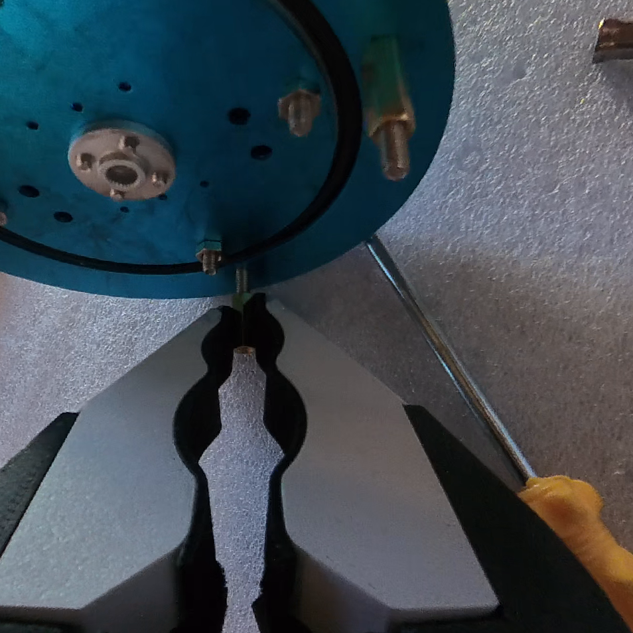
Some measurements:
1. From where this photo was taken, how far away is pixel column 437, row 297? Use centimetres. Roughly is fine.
14
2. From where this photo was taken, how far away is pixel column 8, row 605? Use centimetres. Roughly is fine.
6
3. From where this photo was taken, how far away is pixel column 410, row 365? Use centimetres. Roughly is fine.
13
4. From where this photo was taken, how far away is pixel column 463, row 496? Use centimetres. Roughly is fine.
8
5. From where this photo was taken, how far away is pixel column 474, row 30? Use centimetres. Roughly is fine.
15
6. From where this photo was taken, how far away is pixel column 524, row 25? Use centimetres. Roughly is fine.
15
